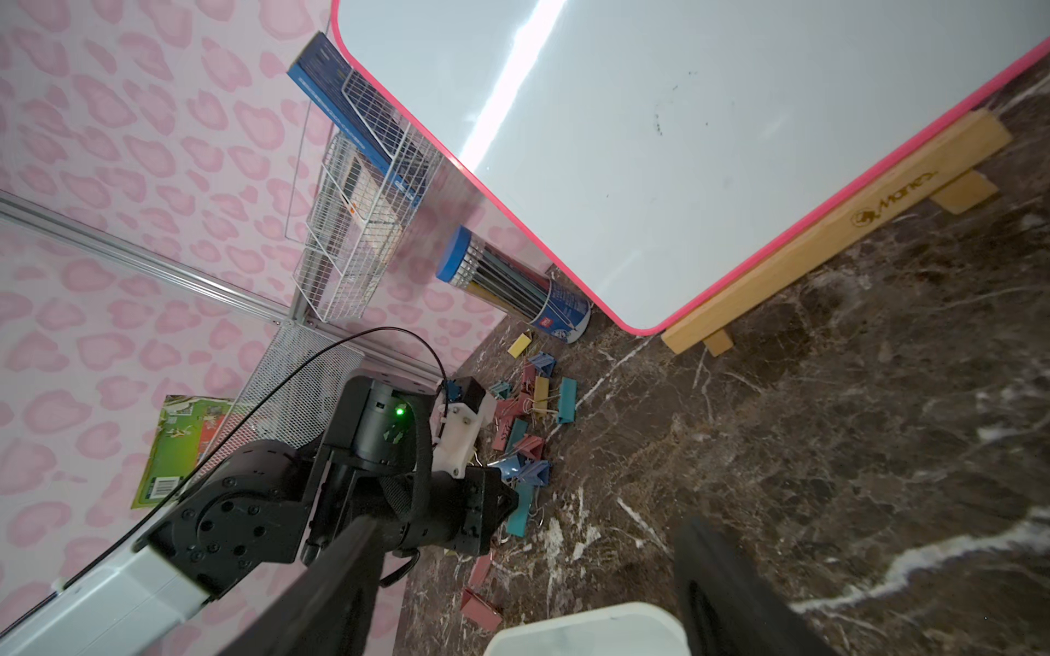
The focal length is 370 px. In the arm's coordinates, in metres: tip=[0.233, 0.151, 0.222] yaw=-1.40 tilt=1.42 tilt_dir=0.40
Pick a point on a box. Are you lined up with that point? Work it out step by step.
Box: at (584, 630)
Spot straight below the gripper: (906, 641)
Offset right in the image ≈ -0.167 m
Offset up in the image ≈ 0.023 m
Image right, in the arm's axes = (cos(yaw), sin(yaw)) = (cos(-1.40), sin(-1.40)) = (0.170, -0.985)
Image up, in the arm's axes = (-sin(yaw), cos(yaw)) = (0.985, 0.170)
Move = offset right × image right + offset up × image up = -0.167 × (0.170, -0.985) + 0.023 × (0.985, 0.170) = (-0.006, 0.168) m
Target = tip + move = (0.233, 0.151) + (-0.006, 0.168) = (0.227, 0.319) m
Distance to move = √((-0.006)² + 0.168²) = 0.168 m
Lined up (within 0.02 m)? 0.168 ≥ 0.02, so no
